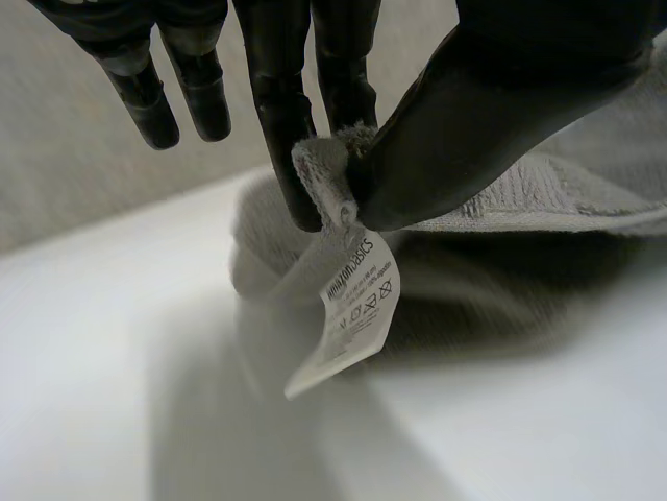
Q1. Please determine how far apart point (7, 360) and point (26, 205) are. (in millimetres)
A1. 367

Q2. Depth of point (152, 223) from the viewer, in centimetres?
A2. 50.5

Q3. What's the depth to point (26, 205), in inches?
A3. 21.6

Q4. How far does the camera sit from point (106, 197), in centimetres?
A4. 58.5

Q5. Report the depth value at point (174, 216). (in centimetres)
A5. 51.5

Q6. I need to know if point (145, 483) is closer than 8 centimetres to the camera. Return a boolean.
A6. false

